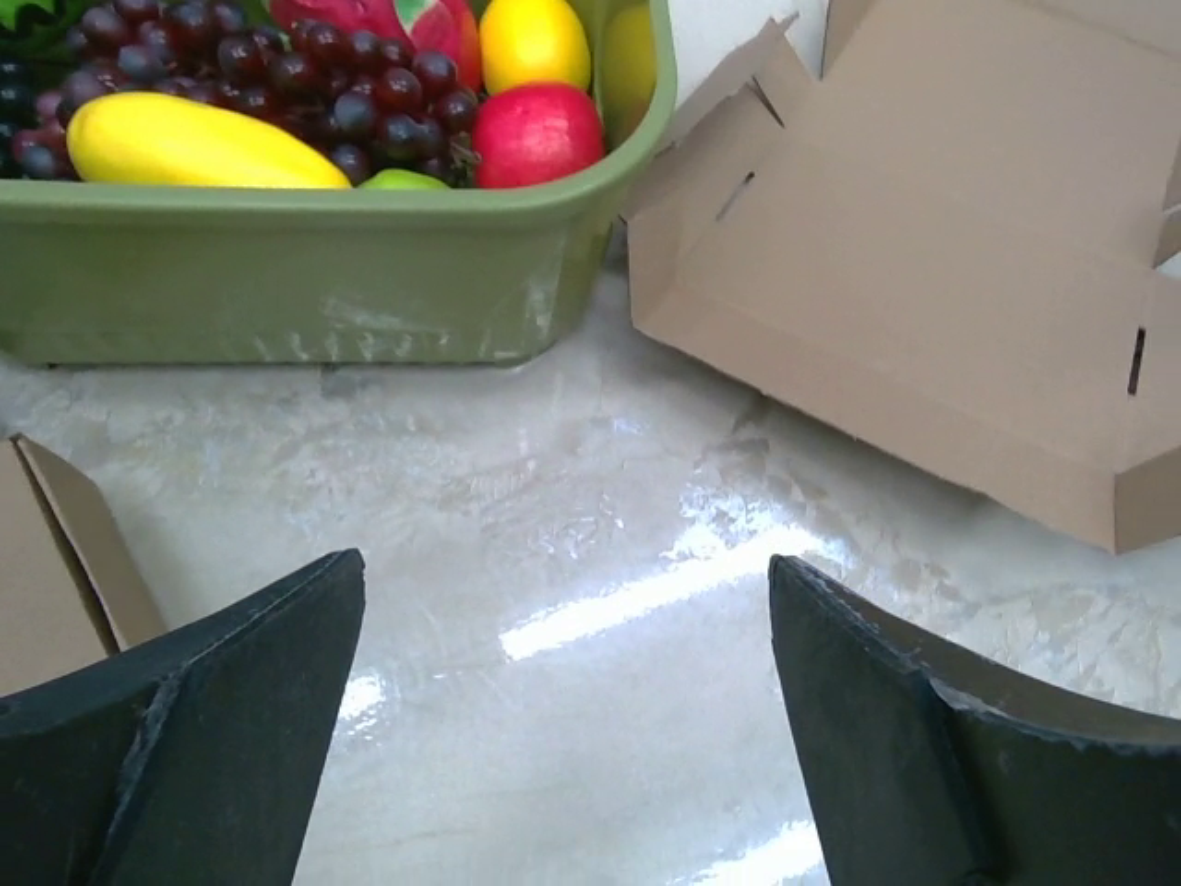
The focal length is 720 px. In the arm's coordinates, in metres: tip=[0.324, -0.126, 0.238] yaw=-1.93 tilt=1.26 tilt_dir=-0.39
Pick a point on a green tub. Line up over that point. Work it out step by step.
Green tub: pixel (117, 275)
Going straight down, the gripper lands at: (537, 682)
Gap right in the image ≈ -0.174 m
Gap up in the image ≈ 0.140 m
Image right, in the arm's axes = (cos(yaw), sin(yaw)) = (cos(-1.93), sin(-1.93)) = (-0.352, -0.936)
Image up, in the arm's axes = (-sin(yaw), cos(yaw)) = (0.936, -0.352)
Move = gap right × image right + gap up × image up = -0.174 × (-0.352, -0.936) + 0.140 × (0.936, -0.352) = (0.192, 0.114) m
New position = tip + move = (0.324, -0.126) + (0.192, 0.114) = (0.516, -0.012) m
Distance to move = √(0.192² + 0.114²) = 0.223 m
Lined up before moving (within 0.02 m)? 0.223 ≥ 0.02, so no
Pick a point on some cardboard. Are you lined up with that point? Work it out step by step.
Cardboard: pixel (912, 240)
Going straight down, the gripper lands at: (537, 682)
Gap right in the image ≈ 0.246 m
Gap up in the image ≈ 0.290 m
Image right, in the arm's axes = (cos(yaw), sin(yaw)) = (cos(-1.93), sin(-1.93)) = (-0.352, -0.936)
Image up, in the arm's axes = (-sin(yaw), cos(yaw)) = (0.936, -0.352)
Move = gap right × image right + gap up × image up = 0.246 × (-0.352, -0.936) + 0.290 × (0.936, -0.352) = (0.185, -0.332) m
New position = tip + move = (0.324, -0.126) + (0.185, -0.332) = (0.509, -0.458) m
Distance to move = √(0.185² + (-0.332)²) = 0.380 m
Lined up (within 0.02 m)? 0.380 ≥ 0.02, so no
